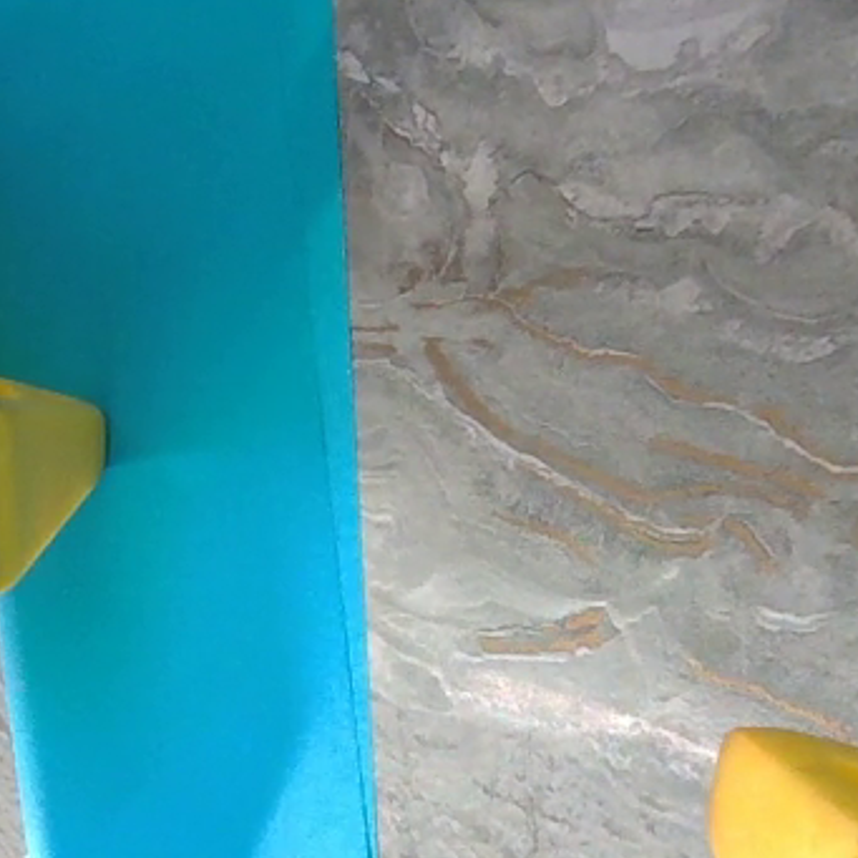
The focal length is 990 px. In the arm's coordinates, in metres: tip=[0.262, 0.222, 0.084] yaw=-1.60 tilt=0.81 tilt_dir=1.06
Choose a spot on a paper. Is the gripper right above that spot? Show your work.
Paper: pixel (137, 84)
Going straight down, the gripper lands at: (629, 614)
Offset right in the picture ~ -0.095 m
Offset up in the picture ~ 0.090 m
Picture right, in the arm's axes = (cos(yaw), sin(yaw)) = (cos(-1.60), sin(-1.60)) = (-0.029, -1.000)
Picture up, in the arm's axes = (-sin(yaw), cos(yaw)) = (1.000, -0.029)
Move = offset right * picture right + offset up * picture up = -0.095 * (-0.029, -1.000) + 0.090 * (1.000, -0.029) = (0.093, 0.092) m
Target = tip + move = (0.262, 0.222) + (0.093, 0.092) = (0.355, 0.314) m
Distance to move = sqrt(0.093**2 + 0.092**2) = 0.131 m
Lined up (within 0.02 m)? 0.131 >= 0.02, so no
